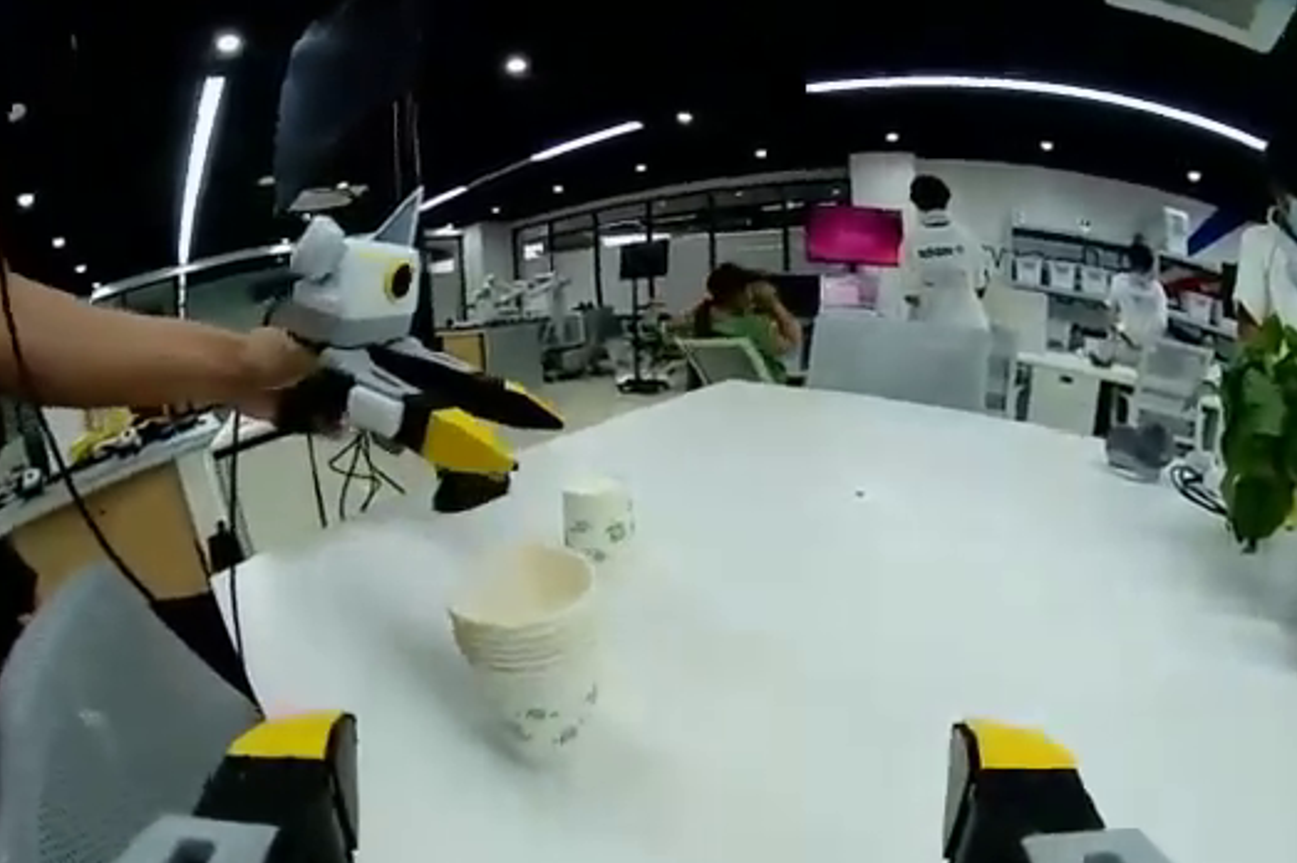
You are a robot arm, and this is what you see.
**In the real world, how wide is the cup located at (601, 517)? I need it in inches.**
2.3 inches

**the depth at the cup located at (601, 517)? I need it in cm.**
41.4 centimetres

